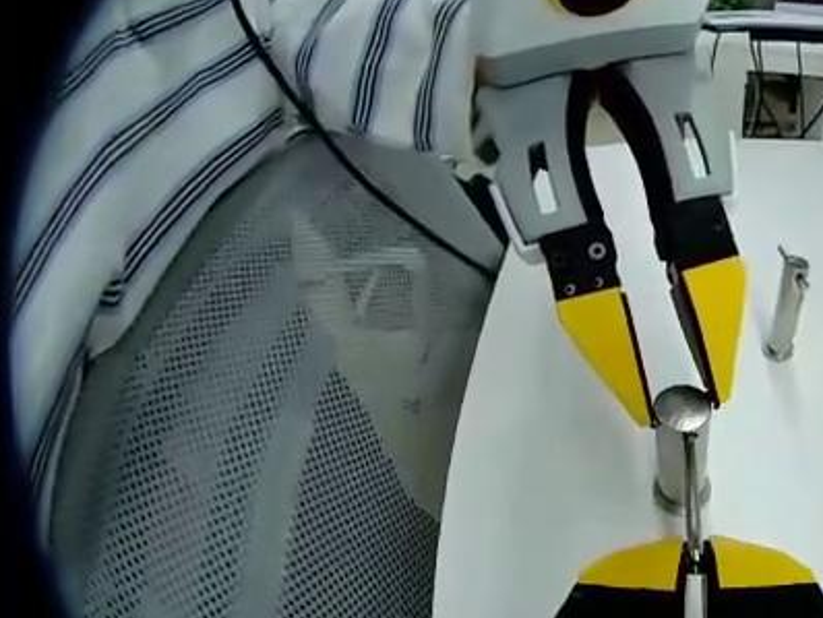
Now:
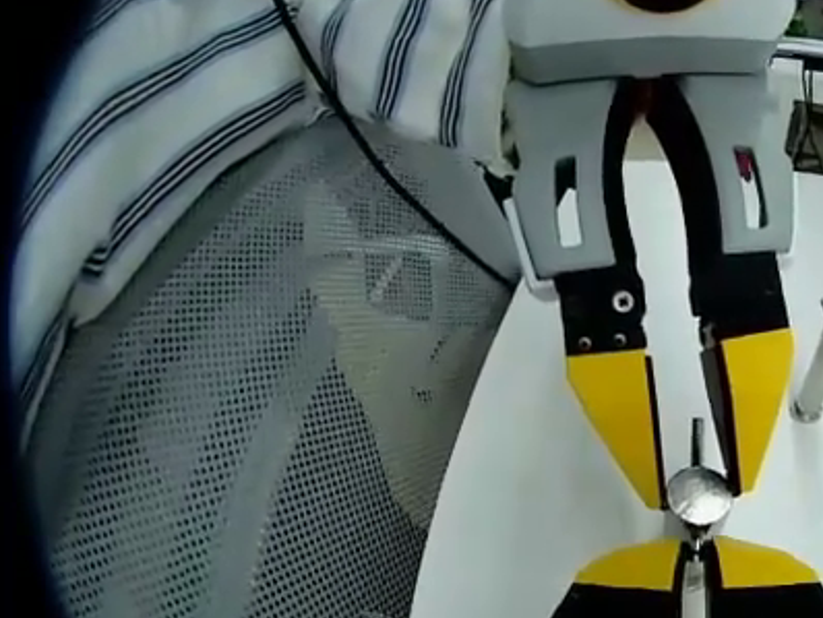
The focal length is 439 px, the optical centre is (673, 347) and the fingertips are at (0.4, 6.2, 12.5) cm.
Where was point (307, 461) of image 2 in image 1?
[321, 464]
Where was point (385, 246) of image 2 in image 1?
[363, 263]
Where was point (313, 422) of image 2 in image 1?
[322, 426]
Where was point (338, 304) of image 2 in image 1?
[331, 317]
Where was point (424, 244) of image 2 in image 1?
[401, 256]
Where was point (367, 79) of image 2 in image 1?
[342, 97]
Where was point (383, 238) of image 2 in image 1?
[360, 255]
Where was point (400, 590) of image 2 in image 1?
[421, 587]
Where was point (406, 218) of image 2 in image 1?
[384, 229]
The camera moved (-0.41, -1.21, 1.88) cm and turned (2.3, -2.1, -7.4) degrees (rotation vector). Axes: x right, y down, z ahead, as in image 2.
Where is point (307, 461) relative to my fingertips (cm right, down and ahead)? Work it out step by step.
In image 1: (321, 464)
Lens distortion: too large to triangulate
Depth by eye ~ 14.1 cm
Right of the camera ~ -16.5 cm
Down from the camera ~ 5.2 cm
From the fingertips = (right, down, depth) - fingertips = (-16.5, 5.2, 14.1) - (0.4, 6.2, 12.5) = (-16.9, -1.0, 1.6) cm
Between the fingers? no
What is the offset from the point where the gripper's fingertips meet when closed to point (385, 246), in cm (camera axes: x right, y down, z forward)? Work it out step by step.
In image 1: (363, 263)
Lens distortion: too large to triangulate
Depth by eye ~ 20.8 cm
Right of the camera ~ -16.5 cm
Down from the camera ~ -5.8 cm
From the fingertips = (right, down, depth) - fingertips = (-16.5, -5.8, 20.8) - (0.4, 6.2, 12.5) = (-16.9, -12.0, 8.3) cm
Between the fingers? no
